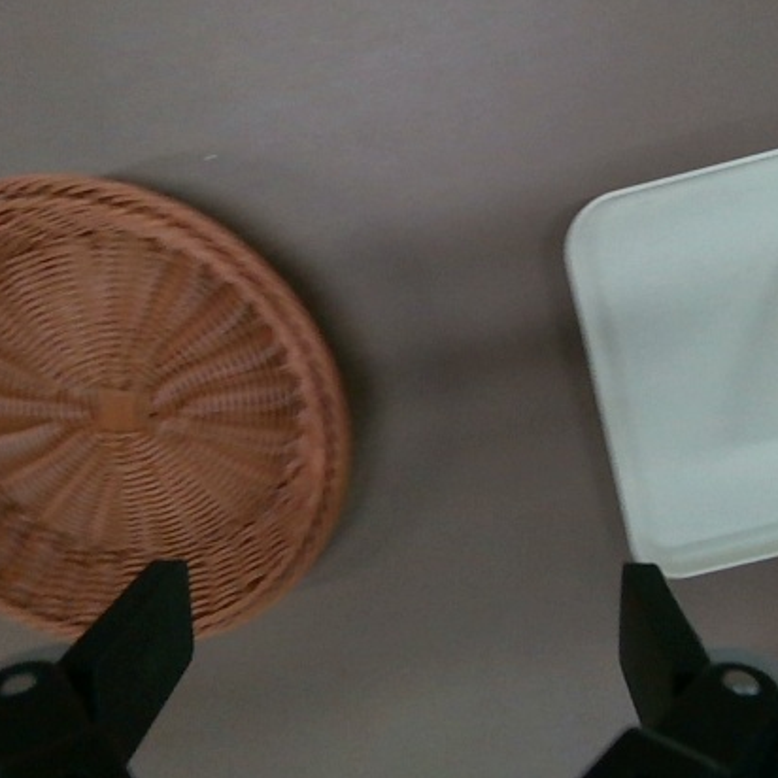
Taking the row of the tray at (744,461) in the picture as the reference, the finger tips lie below it.
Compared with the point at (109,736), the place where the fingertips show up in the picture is higher.
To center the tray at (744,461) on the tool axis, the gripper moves 19.6 cm to the right and 7.9 cm down.
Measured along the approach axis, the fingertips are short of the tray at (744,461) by 30.3 cm.
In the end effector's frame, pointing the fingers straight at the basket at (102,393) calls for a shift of 21.2 cm to the left and 3.0 cm down.
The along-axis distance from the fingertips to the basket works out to 29.1 cm.
